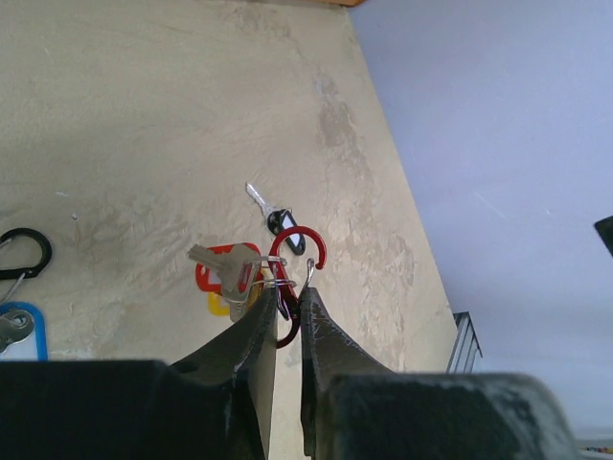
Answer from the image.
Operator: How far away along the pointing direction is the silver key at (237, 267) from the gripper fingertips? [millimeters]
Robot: 19 mm
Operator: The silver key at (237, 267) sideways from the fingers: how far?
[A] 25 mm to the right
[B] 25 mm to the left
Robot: [B]
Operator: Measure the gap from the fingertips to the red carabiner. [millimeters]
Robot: 5 mm
